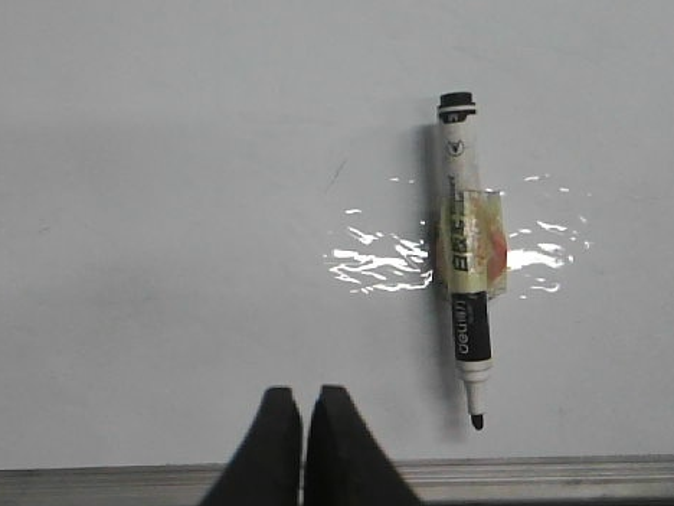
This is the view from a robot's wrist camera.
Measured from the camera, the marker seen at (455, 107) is 28 cm away.
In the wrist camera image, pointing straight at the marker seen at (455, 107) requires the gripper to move up.
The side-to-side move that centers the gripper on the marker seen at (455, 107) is 6 cm right.
